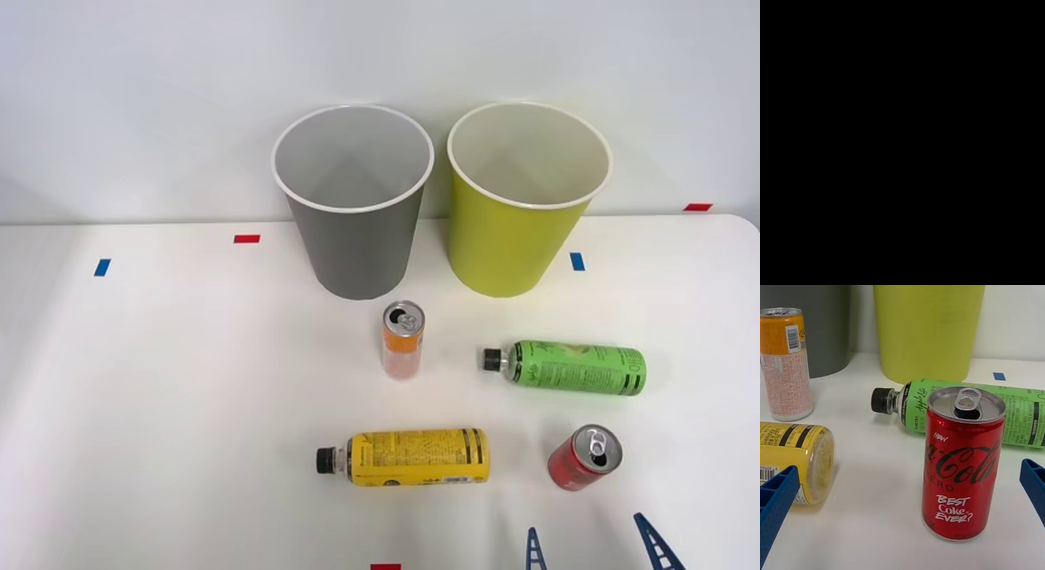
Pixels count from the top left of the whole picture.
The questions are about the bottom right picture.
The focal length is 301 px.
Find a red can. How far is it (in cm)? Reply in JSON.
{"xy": [964, 472], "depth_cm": 19.2}
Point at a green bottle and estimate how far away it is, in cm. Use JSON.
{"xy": [1022, 416], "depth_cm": 30.7}
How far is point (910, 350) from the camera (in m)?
0.467
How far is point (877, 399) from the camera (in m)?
0.353
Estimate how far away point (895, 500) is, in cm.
25.9
